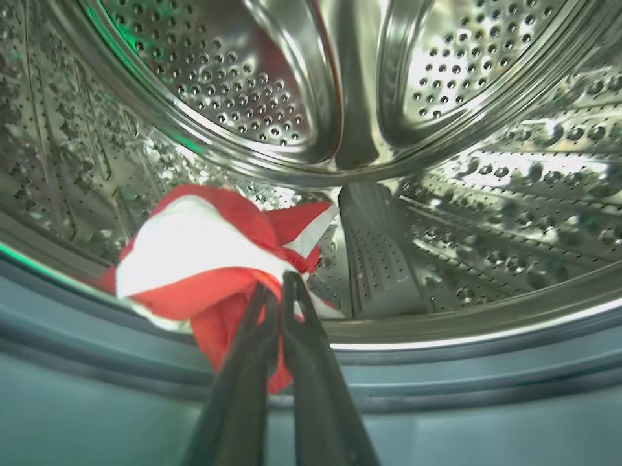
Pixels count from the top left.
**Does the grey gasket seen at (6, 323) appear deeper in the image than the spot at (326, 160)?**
no

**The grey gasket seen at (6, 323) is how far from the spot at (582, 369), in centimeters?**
21.6 centimeters

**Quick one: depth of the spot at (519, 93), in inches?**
11.4 inches

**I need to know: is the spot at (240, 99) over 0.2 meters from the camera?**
yes

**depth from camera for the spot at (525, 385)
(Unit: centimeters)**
12.6 centimeters

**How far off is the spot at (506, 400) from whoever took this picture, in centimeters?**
12.7 centimeters

